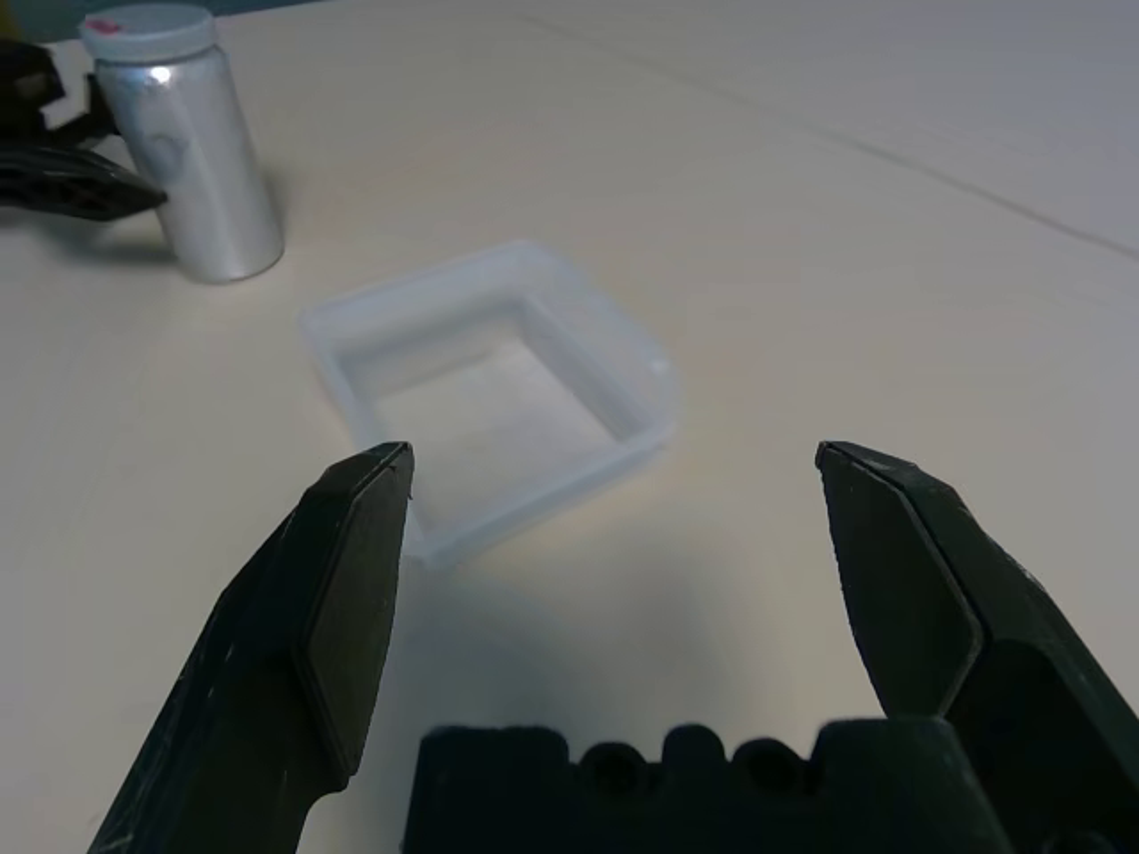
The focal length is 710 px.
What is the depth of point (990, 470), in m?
0.270
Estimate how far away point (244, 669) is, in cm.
7.2
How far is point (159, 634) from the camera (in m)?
0.214
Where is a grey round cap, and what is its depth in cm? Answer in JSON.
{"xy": [152, 31], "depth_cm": 28.9}
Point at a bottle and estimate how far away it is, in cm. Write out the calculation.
Location: (164, 79)
Edges: (132, 157), (242, 121)
Size in pixels = sqrt((242 - 132)^2 + (157 - 121)^2) = 116 px
Actual size ≈ 5.2 cm
Distance = focal length * actual size / size in pixels = 710 * 5.2 / 116 = 31.8 cm
